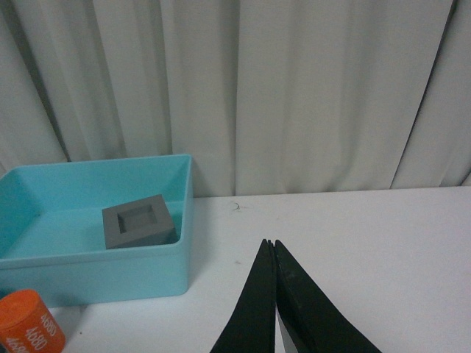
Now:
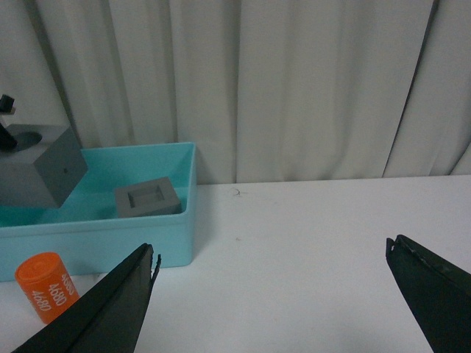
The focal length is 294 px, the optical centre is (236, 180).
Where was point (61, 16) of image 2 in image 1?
[40, 19]
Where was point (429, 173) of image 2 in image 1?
[440, 184]
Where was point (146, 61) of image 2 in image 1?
[135, 68]
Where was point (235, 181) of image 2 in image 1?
[234, 194]
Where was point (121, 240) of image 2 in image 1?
[108, 271]
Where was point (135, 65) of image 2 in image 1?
[123, 73]
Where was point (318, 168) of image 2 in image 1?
[322, 179]
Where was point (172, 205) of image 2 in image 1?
[166, 230]
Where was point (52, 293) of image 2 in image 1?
[30, 338]
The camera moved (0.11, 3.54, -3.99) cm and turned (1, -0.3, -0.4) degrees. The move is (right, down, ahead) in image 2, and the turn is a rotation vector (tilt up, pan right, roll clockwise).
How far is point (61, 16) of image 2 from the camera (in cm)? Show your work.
In image 1: (40, 19)
Lens distortion: small
Corrected for the turn = (40, 19) rotated by (-1, 0.3, 0.4) degrees = (45, 25)
Shift in x = 45 - 61 = -16 px
Pixels from centre = 45 - 236 = -191 px
Depth = (focal length · move right - pixels from centre · move ahead) / shift = (294 · 0.11 - (-191) · (-3.99)) / (-16) = (32.34 - 762.09) / (-16) = -729.75 / (-16) = 45.6 cm
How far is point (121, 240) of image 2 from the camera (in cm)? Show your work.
In image 1: (108, 271)
Lens distortion: small
Corrected for the turn = (108, 271) rotated by (-1, 0.3, 0.4) degrees = (108, 276)
Shift in y = 276 - 240 = 36 px
Pixels from centre = 276 - 180 = 96 px
Depth = (focal length · move down - pixels from centre · move ahead) / shift = (294 · 3.54 - 96 · (-3.99)) / 36 = (1040.76 - (-383.04)) / 36 = 1423.8 / 36 = 39.5 cm
